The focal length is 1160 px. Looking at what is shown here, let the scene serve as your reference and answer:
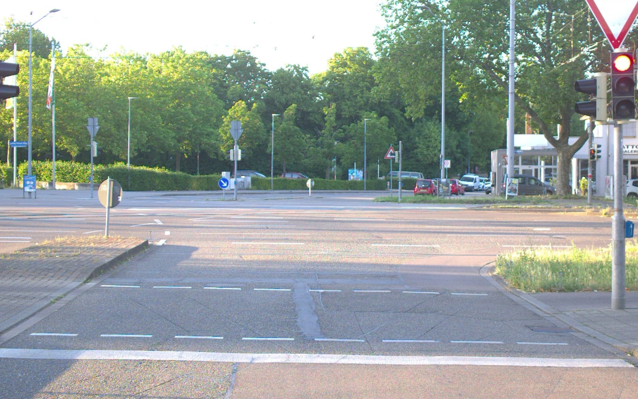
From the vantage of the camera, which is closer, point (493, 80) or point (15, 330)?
point (15, 330)

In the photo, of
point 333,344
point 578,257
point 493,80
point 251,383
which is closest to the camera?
point 251,383

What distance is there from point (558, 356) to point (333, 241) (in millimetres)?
15065

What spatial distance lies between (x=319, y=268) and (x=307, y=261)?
4.76 feet

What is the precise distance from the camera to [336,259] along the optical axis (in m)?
21.4

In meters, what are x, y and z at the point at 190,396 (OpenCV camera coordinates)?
(-0.93, 1.42, 8.42)

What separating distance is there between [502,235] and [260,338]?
17.7 metres

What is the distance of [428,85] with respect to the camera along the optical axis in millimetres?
70661

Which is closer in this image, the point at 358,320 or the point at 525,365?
the point at 525,365

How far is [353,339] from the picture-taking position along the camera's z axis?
1162 centimetres

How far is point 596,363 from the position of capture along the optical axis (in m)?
10.4

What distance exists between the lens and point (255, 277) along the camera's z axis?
17.5m

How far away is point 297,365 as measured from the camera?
9848 mm

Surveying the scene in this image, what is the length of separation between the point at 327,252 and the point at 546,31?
45483mm

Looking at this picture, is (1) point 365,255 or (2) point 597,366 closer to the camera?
(2) point 597,366

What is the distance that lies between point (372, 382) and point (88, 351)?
277 centimetres

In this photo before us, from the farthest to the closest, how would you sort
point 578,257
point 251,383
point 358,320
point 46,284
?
1. point 578,257
2. point 46,284
3. point 358,320
4. point 251,383

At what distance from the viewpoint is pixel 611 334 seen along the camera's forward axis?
12.4 m

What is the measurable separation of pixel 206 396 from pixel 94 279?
8.25m

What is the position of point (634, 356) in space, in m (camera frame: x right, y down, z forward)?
(2.98, 1.47, 10.97)

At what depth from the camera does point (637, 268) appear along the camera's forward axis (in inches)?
725

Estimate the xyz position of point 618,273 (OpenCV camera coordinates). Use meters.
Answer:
(4.50, 1.10, 17.47)

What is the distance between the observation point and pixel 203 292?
15356mm
